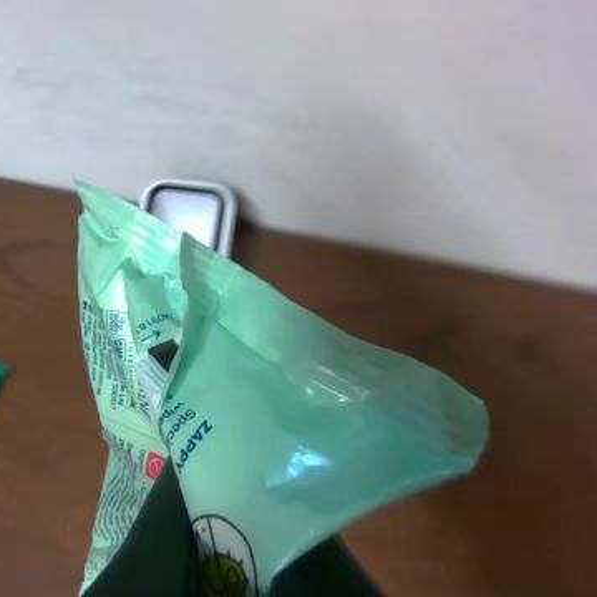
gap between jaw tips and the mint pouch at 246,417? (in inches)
Roughly 1.0 inches.
